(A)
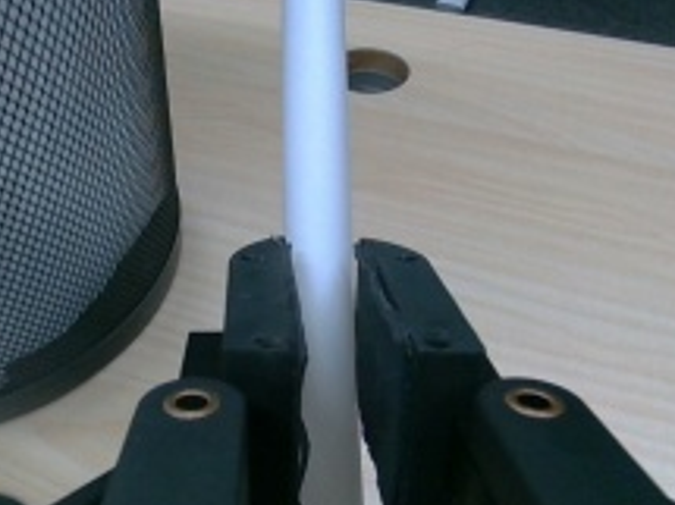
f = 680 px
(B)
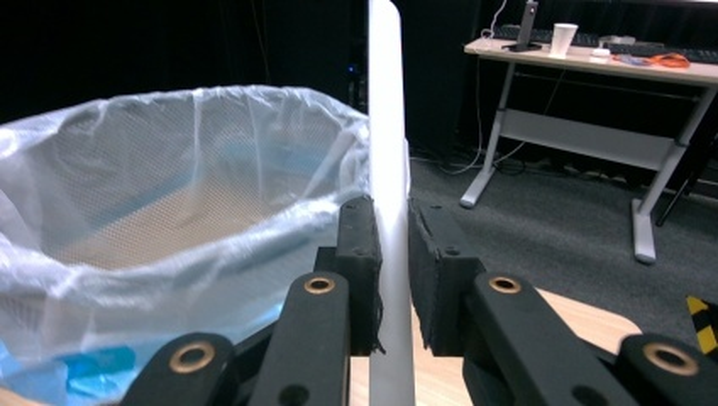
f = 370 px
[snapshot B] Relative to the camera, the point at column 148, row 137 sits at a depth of 31 cm.
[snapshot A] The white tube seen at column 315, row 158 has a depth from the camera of 11 cm.
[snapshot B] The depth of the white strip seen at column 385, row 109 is 12 cm.
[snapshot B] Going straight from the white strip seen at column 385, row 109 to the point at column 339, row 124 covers 18 cm.
